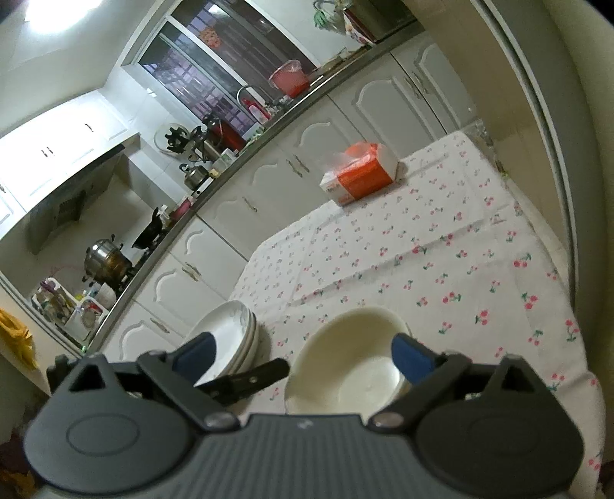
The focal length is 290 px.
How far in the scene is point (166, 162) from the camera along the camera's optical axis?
74.22 inches

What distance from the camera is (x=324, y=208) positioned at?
0.57 meters

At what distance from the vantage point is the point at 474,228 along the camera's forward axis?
0.24 m

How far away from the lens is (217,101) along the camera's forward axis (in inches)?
68.68

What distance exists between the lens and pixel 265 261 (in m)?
0.59

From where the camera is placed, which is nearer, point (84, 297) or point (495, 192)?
point (495, 192)

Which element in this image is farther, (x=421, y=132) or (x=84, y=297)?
(x=421, y=132)

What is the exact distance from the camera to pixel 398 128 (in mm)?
1196

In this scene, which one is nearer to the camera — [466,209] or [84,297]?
[466,209]

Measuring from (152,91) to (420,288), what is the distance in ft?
7.69

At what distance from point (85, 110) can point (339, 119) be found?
1.80 meters

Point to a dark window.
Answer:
(215, 73)

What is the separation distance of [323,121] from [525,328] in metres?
1.33

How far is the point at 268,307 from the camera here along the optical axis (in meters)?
0.43

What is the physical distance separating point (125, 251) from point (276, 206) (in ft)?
3.53

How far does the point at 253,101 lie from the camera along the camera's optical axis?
5.529 ft

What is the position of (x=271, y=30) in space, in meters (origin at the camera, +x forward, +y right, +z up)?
(1.367, -0.221, 1.540)

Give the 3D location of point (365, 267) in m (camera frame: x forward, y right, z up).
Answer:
(0.334, 0.070, 0.001)

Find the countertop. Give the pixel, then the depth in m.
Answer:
(208, 194), 1.623 m
